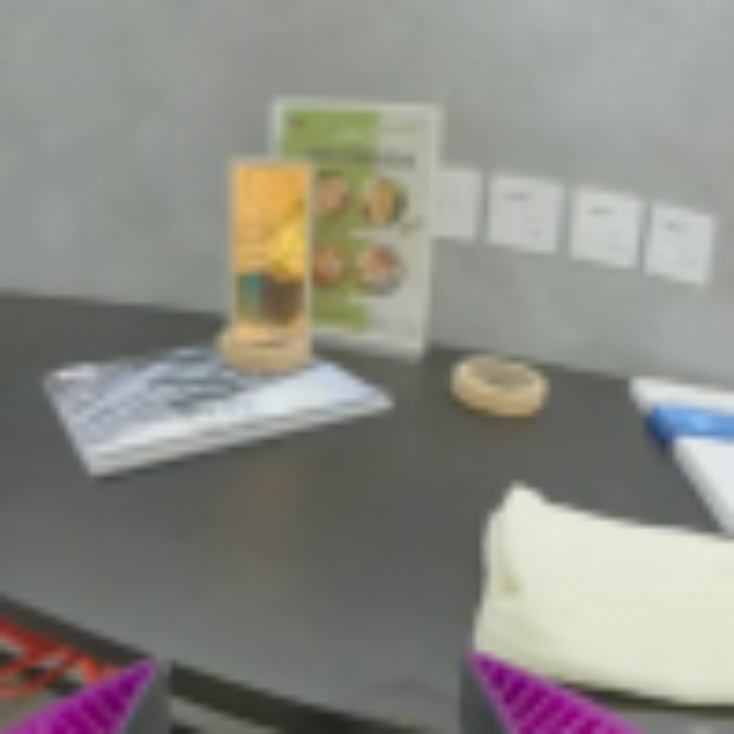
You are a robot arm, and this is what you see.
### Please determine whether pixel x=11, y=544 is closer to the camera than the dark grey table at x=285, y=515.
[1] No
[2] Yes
[2] Yes

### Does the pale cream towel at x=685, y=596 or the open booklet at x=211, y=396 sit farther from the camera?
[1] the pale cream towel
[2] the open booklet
[2] the open booklet

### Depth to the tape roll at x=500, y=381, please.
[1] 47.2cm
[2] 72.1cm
[2] 72.1cm

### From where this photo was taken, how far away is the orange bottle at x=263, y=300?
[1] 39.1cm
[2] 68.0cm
[2] 68.0cm

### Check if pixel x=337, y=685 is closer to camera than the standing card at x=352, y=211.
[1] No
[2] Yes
[2] Yes

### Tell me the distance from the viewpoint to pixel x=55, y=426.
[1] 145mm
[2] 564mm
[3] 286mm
[2] 564mm

